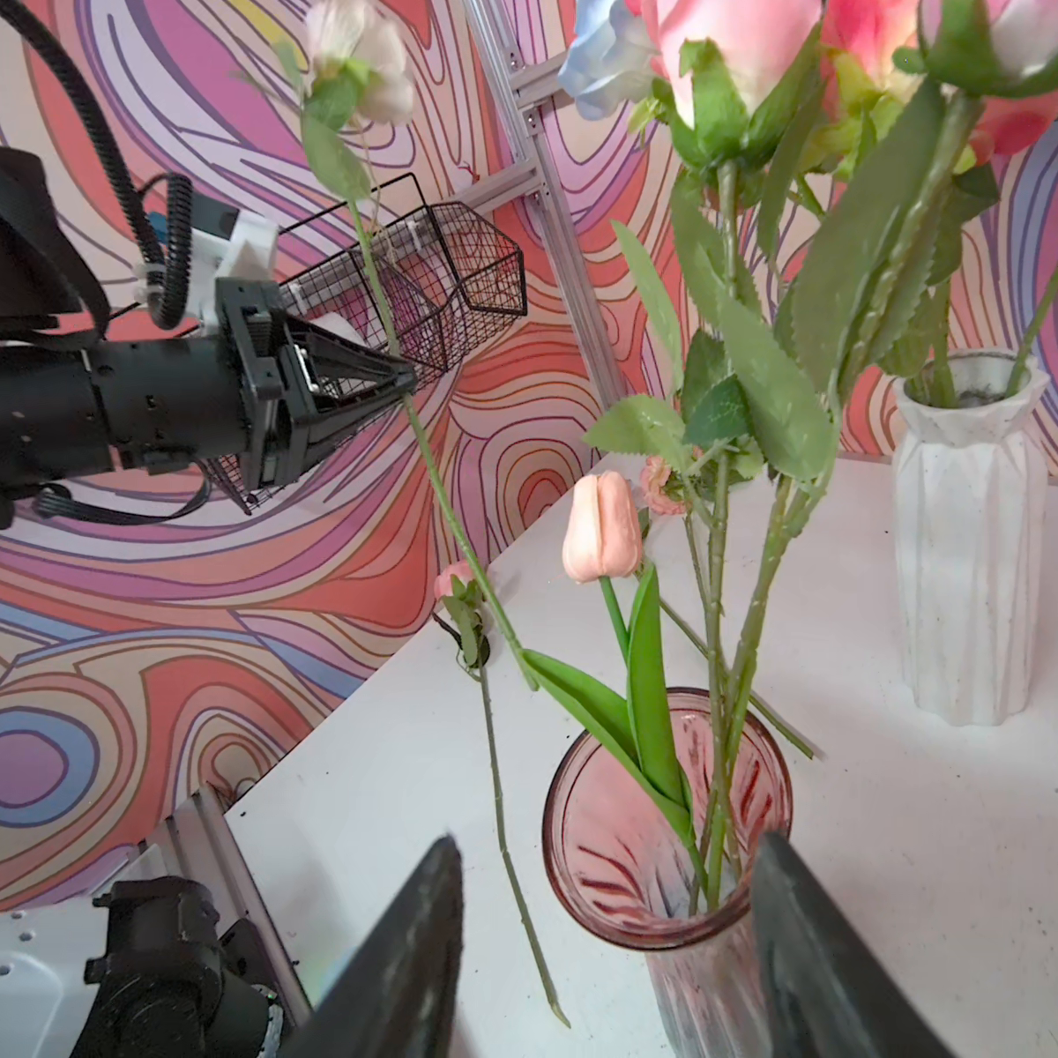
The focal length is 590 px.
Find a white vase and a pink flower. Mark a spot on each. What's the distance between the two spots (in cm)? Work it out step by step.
White vase: pixel (969, 460), depth ≈ 31.5 cm
Pink flower: pixel (605, 538), depth ≈ 23.9 cm
Difference in the image plane ≈ 19.9 cm
Depth difference = 31.5 − 23.9 = 7.6 cm
Straight-line distance = √(difference in the image plane² + depth difference²) = √(19.9² + 7.6²) = 21.3 cm
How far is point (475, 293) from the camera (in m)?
0.739
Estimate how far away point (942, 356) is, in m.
0.313
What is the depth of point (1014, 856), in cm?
35.7
